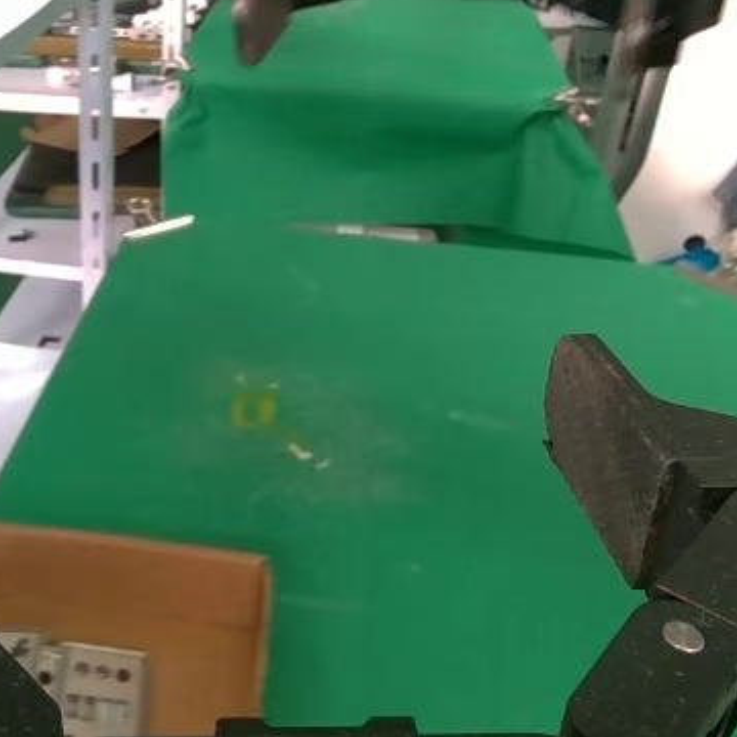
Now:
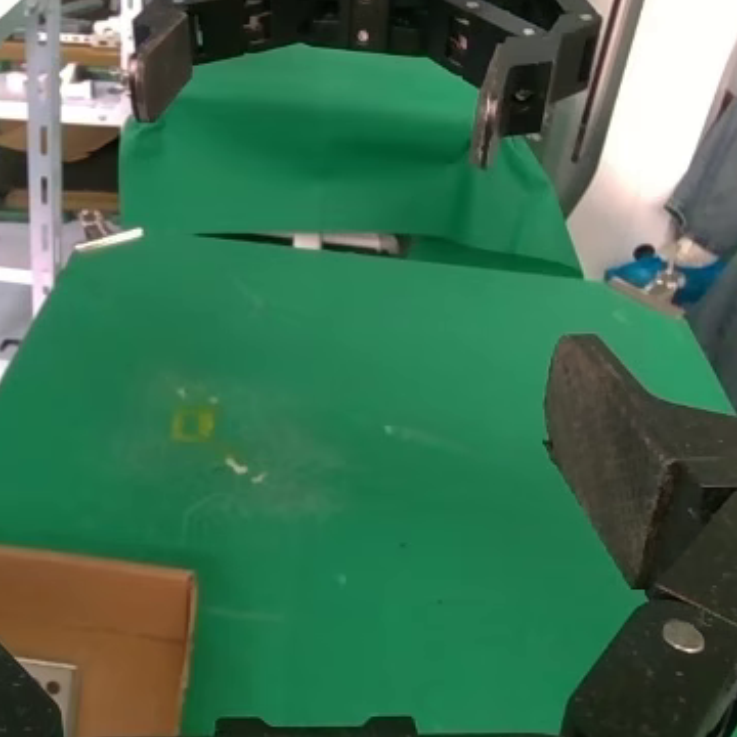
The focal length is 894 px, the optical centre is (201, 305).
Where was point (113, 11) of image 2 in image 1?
[152, 4]
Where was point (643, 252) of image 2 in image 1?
[694, 244]
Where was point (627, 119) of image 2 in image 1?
[674, 112]
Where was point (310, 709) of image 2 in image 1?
[388, 699]
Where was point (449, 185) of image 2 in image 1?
[497, 173]
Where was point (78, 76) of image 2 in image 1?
[119, 70]
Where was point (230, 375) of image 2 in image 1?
[288, 361]
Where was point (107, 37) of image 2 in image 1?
[146, 31]
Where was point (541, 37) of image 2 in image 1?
out of view
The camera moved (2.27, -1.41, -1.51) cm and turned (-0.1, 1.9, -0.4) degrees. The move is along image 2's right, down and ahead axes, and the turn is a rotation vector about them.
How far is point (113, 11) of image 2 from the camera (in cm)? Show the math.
Match in image 1: (152, 4)
Lens distortion: small
With the camera's turn undone = (152, 4) rotated by (0.1, -1.9, 0.4) degrees = (124, 1)
Shift in x = 124 − 113 = 11 px
Pixels from centre = 124 − 201 = -77 px
Depth = (focal length × move right − pixels from centre × move ahead) / shift = (894 × 2.27 − (-77) × (-1.51)) / 11 = (2029.38 − 116.27) / 11 = 1913.11 / 11 = 173.9 cm
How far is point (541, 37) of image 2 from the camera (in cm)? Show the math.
Match in image 1: out of view, so can't triangulate
Depth by eye ≈ 25.2 cm
